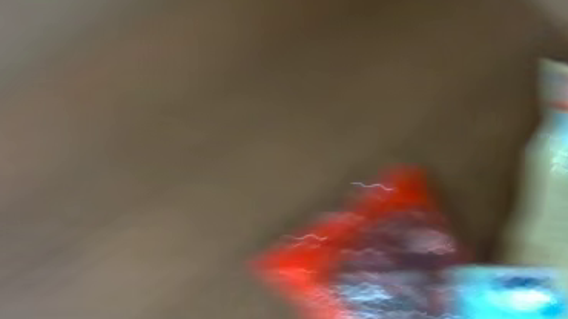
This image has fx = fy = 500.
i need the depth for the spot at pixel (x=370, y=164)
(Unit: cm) approx. 34.4 centimetres
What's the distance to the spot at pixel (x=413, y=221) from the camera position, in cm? approx. 30.1 centimetres
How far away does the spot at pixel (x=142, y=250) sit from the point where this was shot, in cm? approx. 32.3 centimetres
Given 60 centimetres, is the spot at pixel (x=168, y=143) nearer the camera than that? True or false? true
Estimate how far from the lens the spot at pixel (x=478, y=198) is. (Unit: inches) approx. 13.1 inches
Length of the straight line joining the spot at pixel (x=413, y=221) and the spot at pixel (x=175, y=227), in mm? approx. 153 millimetres
